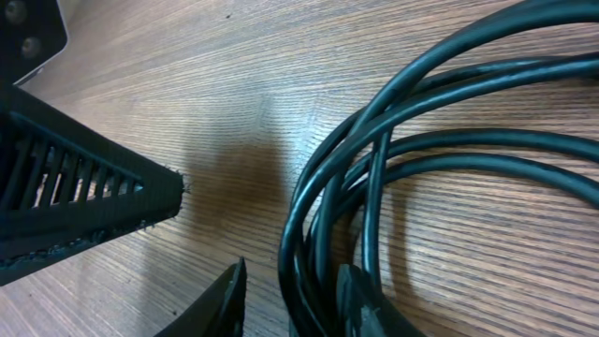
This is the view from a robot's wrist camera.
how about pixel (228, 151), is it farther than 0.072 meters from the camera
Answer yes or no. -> Yes.
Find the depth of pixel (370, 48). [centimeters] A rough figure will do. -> Approx. 15 centimeters.
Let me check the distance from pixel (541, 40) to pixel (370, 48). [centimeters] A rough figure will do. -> Approx. 7 centimeters.
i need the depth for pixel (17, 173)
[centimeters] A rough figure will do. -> Approx. 10 centimeters.
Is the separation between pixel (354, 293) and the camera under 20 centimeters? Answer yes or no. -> Yes.
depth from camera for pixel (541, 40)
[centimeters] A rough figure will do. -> Approx. 10 centimeters.
